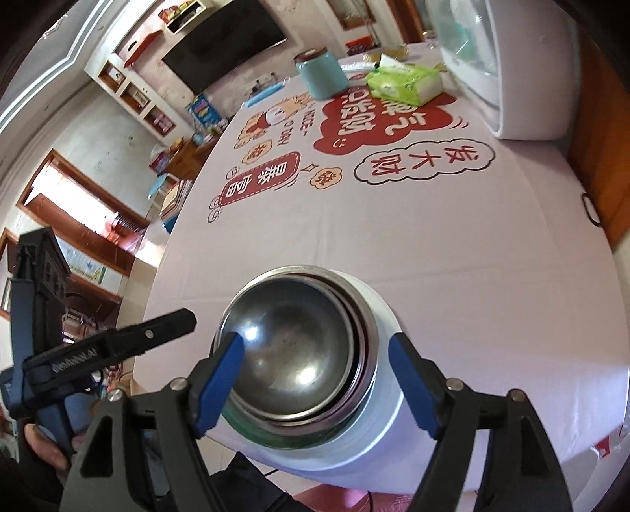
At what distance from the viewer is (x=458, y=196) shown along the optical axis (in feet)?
0.832

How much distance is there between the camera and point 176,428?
5.4 cm

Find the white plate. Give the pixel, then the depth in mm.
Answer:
(354, 453), 171 mm

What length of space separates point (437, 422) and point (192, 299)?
43.0cm

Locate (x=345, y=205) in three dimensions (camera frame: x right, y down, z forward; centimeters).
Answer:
(4.0, -9.2, 32.8)

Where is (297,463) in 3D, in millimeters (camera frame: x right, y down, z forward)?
(-20, 196, 188)

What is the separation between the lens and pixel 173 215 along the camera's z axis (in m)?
1.236

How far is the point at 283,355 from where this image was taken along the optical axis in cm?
17.7

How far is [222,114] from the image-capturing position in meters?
2.033

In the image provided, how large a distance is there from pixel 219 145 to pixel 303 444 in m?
0.853

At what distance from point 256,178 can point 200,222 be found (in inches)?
6.60

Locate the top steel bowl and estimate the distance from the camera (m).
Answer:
[291,343], 0.178 m

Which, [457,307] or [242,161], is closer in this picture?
[457,307]

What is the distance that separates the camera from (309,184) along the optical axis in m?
0.381

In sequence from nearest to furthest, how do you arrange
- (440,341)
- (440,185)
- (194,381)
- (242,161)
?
1. (194,381)
2. (440,341)
3. (440,185)
4. (242,161)

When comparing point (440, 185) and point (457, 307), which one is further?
point (440, 185)

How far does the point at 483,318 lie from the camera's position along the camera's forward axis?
0.191m

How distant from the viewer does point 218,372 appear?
87 mm

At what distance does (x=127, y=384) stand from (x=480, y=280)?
1931 millimetres
